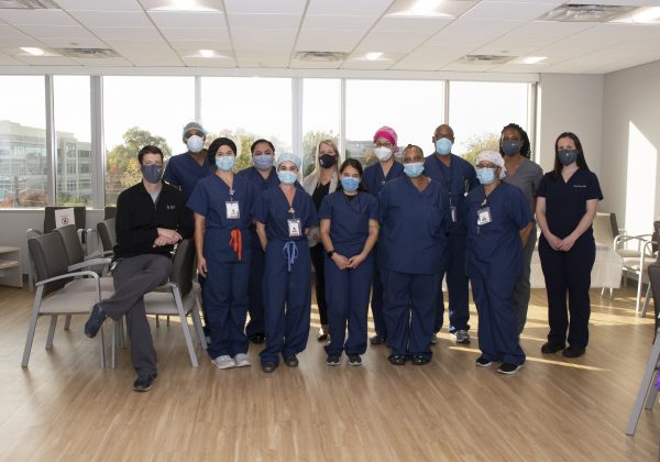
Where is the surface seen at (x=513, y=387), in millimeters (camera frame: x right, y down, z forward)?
(1082, 926, 4125)

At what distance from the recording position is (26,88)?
8.73 metres

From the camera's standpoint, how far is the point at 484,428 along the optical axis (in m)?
3.46

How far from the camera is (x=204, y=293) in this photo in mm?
4488

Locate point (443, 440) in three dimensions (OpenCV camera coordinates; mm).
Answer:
(538, 990, 3301)

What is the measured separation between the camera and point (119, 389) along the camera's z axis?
4059 mm

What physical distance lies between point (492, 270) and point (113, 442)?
2407mm

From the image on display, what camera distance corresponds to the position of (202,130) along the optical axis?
5.23 m

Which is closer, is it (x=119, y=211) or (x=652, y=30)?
(x=119, y=211)

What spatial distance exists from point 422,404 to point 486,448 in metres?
0.66

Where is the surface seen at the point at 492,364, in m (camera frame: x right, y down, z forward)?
(1.07, 0.88, 4.59)

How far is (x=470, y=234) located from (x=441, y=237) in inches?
7.3

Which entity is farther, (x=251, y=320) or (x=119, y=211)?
(x=251, y=320)

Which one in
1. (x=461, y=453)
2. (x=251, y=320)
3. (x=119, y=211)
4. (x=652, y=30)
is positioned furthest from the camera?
(x=652, y=30)

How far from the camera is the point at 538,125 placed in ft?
29.6

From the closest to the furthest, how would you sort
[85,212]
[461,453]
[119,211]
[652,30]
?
[461,453]
[119,211]
[652,30]
[85,212]

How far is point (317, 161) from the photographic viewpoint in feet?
16.2

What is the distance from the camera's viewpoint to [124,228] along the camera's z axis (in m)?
4.37

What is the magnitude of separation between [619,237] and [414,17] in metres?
3.15

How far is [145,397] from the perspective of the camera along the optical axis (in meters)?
3.91

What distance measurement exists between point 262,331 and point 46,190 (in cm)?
489

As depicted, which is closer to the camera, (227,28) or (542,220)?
(542,220)

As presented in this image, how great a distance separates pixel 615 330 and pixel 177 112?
5.80 metres
